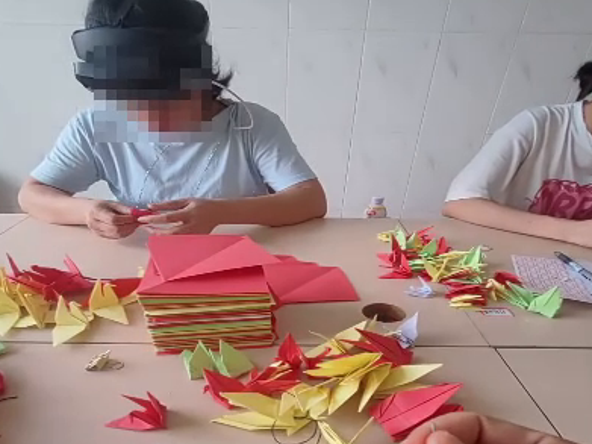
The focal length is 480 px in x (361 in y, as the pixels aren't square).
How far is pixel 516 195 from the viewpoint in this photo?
1079 mm

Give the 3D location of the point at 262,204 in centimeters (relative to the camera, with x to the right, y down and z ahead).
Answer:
(-5.9, -3.7, 86.4)

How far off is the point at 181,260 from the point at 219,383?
0.184 meters

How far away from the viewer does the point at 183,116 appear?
83.9 cm

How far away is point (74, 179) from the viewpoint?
0.985 metres

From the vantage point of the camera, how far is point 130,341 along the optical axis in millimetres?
488

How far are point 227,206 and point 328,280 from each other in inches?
9.79

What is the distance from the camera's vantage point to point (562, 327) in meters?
0.554

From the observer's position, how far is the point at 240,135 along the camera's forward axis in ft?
3.210

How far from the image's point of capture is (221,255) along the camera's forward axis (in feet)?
1.734

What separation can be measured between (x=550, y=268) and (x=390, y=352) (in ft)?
1.384

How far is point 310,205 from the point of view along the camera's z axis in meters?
0.940

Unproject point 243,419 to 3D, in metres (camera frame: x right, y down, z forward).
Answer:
(-0.042, 0.210, 0.352)

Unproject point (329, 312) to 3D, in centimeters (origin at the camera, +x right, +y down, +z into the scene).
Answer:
(4.2, 14.8, 57.7)

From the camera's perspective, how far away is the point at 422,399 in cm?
37.7
